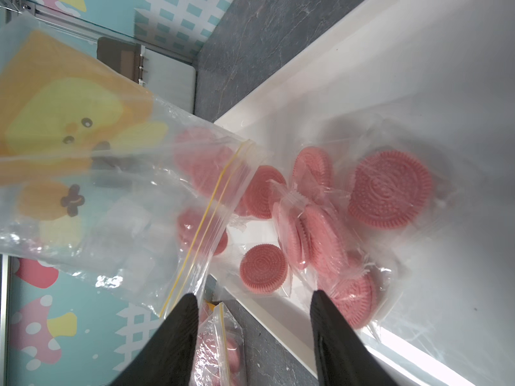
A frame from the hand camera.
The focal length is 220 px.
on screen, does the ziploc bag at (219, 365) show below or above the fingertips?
In the image, the ziploc bag at (219, 365) is below the fingertips.
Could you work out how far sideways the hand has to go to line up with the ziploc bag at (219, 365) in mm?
Best guess: 38 mm left.
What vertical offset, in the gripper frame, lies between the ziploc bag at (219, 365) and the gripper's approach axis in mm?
That's 194 mm down, gripper frame.
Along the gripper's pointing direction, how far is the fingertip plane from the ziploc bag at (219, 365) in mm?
74 mm ahead.
